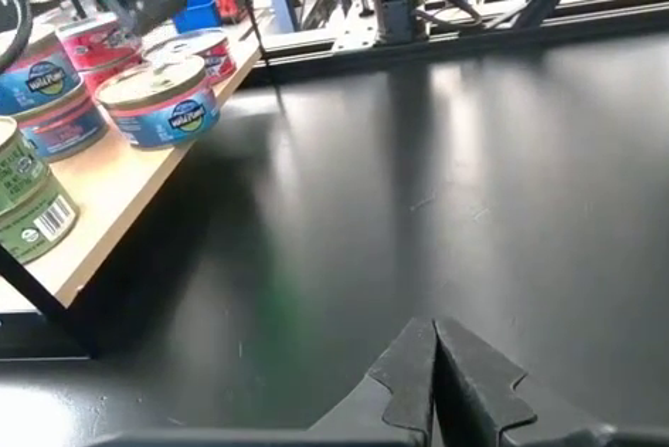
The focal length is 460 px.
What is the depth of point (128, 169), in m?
0.342
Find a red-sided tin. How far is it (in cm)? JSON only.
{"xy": [97, 41], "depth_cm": 37.6}
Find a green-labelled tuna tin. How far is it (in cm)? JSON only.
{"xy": [30, 229], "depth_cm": 26.8}
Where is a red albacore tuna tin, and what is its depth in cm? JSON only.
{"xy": [203, 43], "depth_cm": 43.9}
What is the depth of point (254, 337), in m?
0.261
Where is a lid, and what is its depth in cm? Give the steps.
Position in the image: (143, 85)
Edge pixels: (96, 96), (203, 70)
Size in the image = sqrt((203 - 96)**2 + (96 - 70)**2) = 110 px
Physical size ~ 8.0 cm
Depth = focal length * physical size / size in the image = 460 * 8.0 / 110 = 33.5 cm
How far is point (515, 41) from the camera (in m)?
0.506
